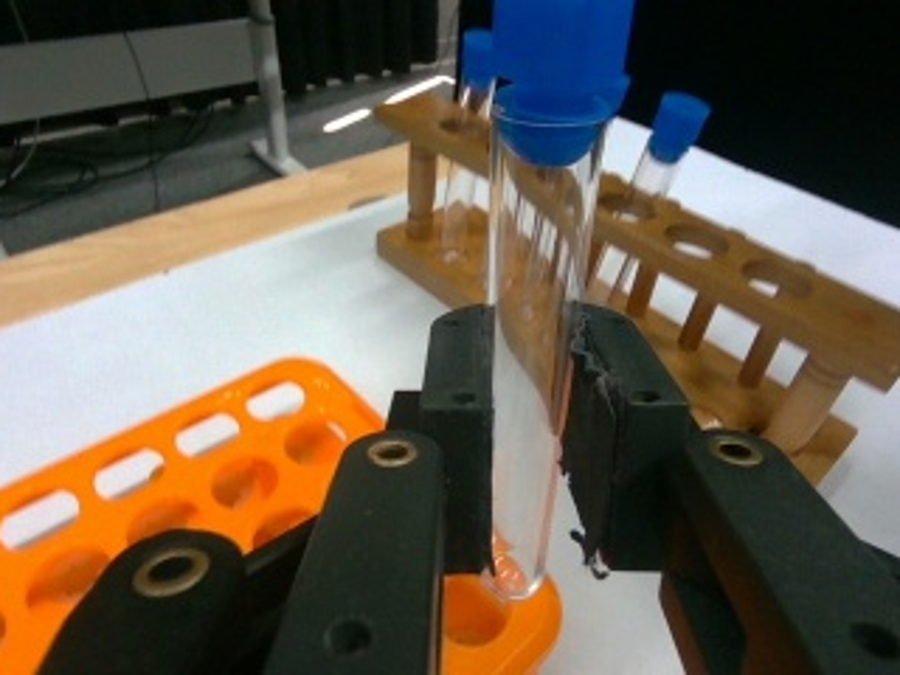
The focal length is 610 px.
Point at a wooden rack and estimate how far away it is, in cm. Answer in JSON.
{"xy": [862, 341], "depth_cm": 17.7}
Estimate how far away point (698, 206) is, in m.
0.417
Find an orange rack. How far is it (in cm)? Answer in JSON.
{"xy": [223, 468], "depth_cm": 17.1}
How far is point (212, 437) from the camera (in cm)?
24.0
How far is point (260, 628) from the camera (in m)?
0.065
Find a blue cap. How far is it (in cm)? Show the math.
Location: (682, 113)
Edges: (658, 159), (689, 96)
Size in pixels = sqrt((689 - 658)^2 + (159 - 96)^2) = 70 px
True size ≈ 2.2 cm
Distance = focal length * true size / size in pixels = 610 * 2.2 / 70 = 19.2 cm
